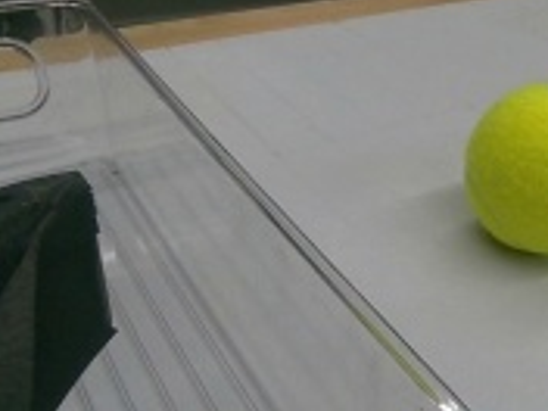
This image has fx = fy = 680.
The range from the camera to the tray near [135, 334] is 234 mm.
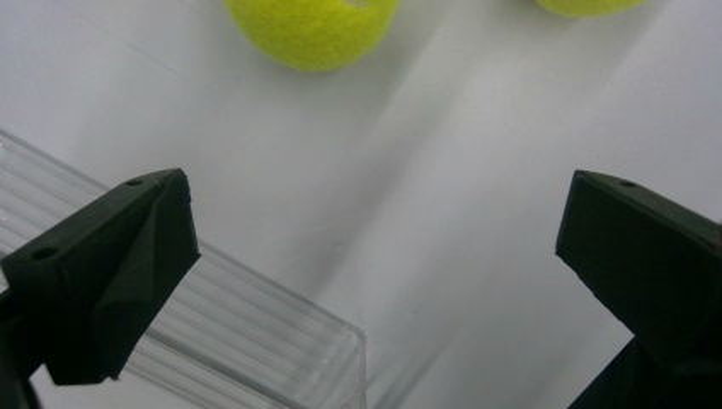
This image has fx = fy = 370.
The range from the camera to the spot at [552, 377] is 210 mm.
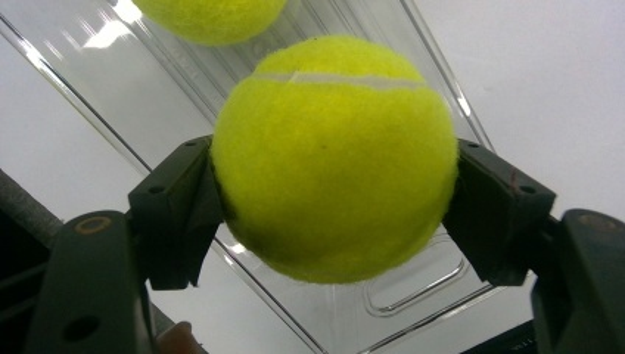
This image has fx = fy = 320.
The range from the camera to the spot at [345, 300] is 215 mm.
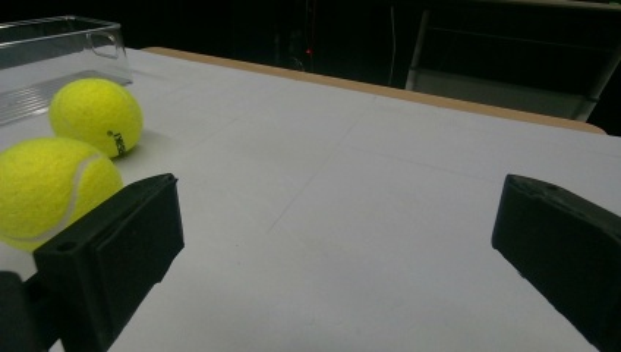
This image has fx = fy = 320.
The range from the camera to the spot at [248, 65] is 538 mm.
